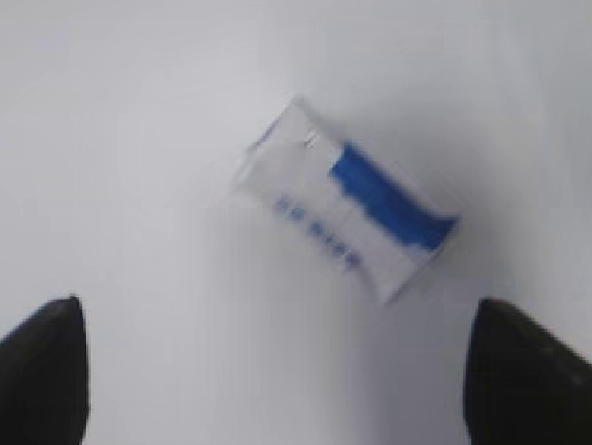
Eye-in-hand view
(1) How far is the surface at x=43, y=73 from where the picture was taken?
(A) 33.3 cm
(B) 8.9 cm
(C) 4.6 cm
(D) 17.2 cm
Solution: A
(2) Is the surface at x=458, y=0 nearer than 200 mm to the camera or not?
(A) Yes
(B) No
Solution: B
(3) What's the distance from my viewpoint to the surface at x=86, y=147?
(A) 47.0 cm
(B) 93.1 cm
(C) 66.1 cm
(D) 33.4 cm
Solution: D
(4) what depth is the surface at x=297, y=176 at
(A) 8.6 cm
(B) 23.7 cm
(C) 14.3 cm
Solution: B
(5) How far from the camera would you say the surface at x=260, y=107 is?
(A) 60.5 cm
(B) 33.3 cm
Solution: B
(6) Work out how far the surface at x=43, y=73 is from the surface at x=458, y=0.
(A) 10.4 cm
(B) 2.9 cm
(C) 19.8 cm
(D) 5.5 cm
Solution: C
